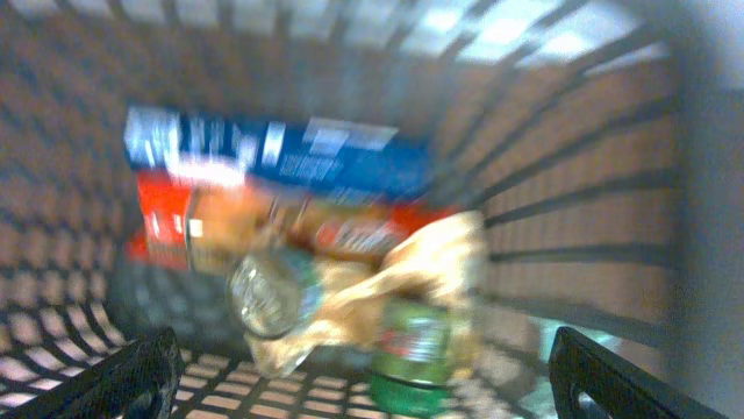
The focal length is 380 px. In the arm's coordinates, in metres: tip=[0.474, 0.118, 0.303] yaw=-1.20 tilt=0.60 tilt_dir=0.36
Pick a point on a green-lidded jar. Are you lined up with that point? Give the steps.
Green-lidded jar: pixel (409, 368)
Spot straight below the gripper: (368, 294)
Offset right in the picture ~ 0.031 m
Offset up in the picture ~ -0.052 m
Picture right, in the arm's axes = (cos(yaw), sin(yaw)) = (cos(-1.20), sin(-1.20)) = (0.362, -0.932)
Picture up, in the arm's axes = (-sin(yaw), cos(yaw)) = (0.932, 0.362)
Move = offset right * picture right + offset up * picture up = 0.031 * (0.362, -0.932) + (-0.052) * (0.932, 0.362) = (-0.037, -0.048) m
Goal = tip + move = (0.474, 0.118) + (-0.037, -0.048) = (0.437, 0.070) m
Distance to move = sqrt((-0.037)**2 + (-0.048)**2) = 0.061 m
Lined up (within 0.02 m)? 0.061 >= 0.02, so no
